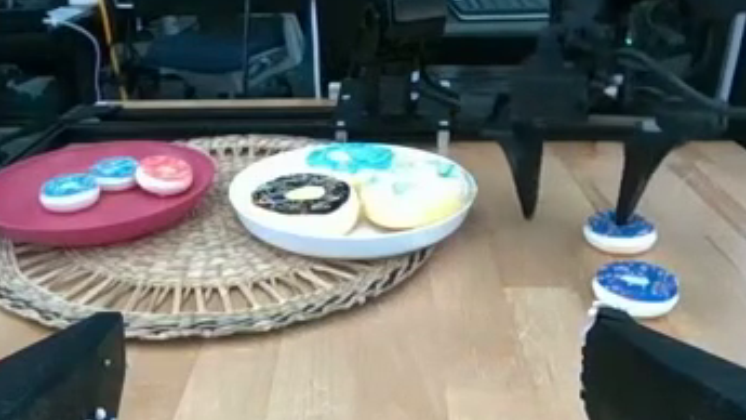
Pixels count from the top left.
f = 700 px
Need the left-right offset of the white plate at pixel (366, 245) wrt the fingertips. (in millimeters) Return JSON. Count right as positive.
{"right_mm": 38}
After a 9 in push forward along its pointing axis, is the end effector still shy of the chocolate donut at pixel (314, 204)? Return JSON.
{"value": true}
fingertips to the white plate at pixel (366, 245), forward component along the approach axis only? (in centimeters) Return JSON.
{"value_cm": 35.3}
